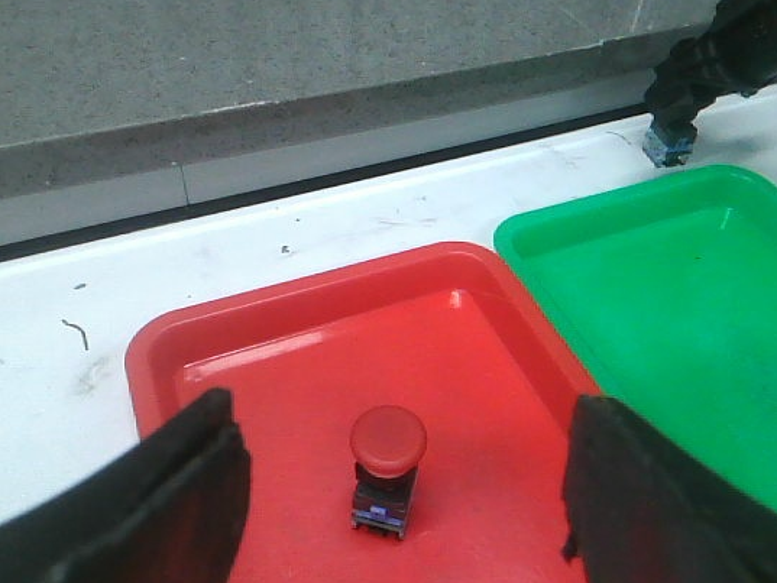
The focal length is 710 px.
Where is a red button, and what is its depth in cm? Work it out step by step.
Position in the image: (388, 434)
Edge pixels: (367, 471), (407, 410)
Size in the image = √((407 - 367)² + (471 - 410)²) = 73 px
Physical size ≈ 3.6 cm
Distance = focal length × physical size / size in the image = 710 × 3.6 / 73 = 35.0 cm
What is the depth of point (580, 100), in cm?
66.0
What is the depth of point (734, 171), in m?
0.618
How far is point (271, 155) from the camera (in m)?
0.564
